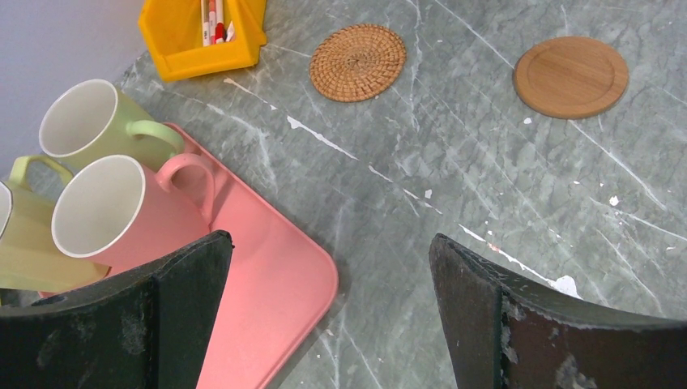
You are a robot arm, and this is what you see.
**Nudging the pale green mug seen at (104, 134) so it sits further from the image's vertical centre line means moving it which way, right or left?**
Left.

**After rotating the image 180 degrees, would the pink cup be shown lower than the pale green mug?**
No.

